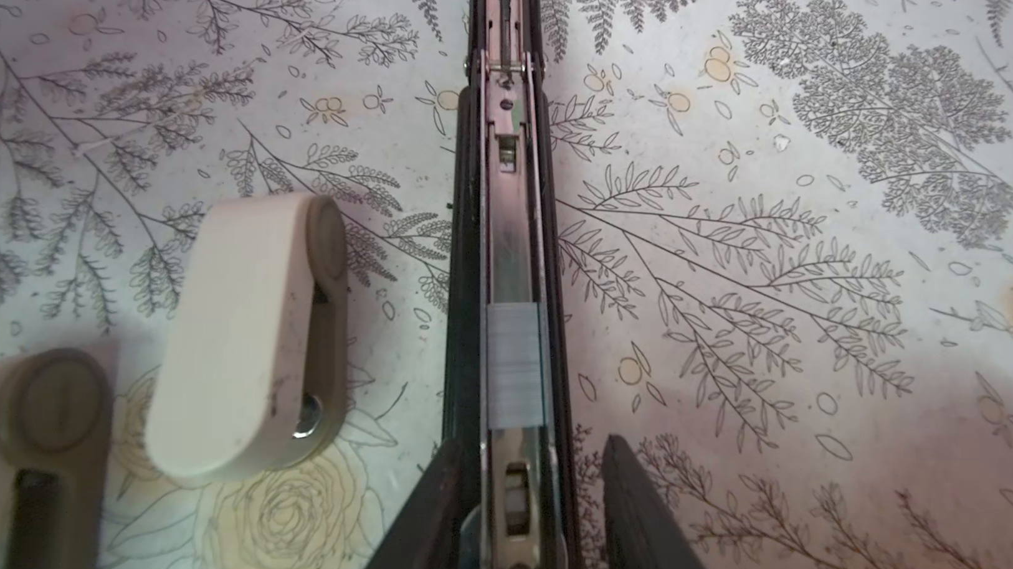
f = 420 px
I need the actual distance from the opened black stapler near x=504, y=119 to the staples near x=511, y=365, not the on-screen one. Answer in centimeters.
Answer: 6.4
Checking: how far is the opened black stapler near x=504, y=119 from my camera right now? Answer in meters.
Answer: 0.121
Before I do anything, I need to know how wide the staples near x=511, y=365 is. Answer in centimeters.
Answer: 1.2
